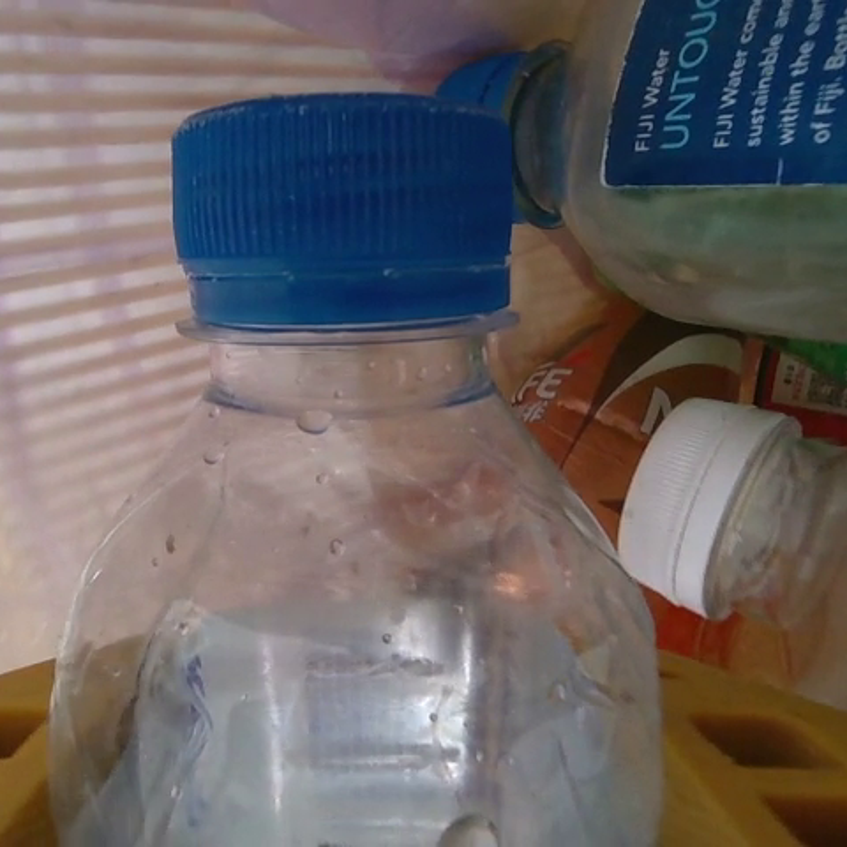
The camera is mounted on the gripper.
Is the blue cap at x=343, y=212's center x pixel coordinate less than the white-capped bottle at x=724, y=512's?
Yes.
Along the image's horizontal, which way should someone push the white-capped bottle at x=724, y=512 to move it toward the blue cap at x=343, y=212, right or left?
Left.
Considering only the white-capped bottle at x=724, y=512 and the blue cap at x=343, y=212, is the white-capped bottle at x=724, y=512 in the background or the foreground?
The background.
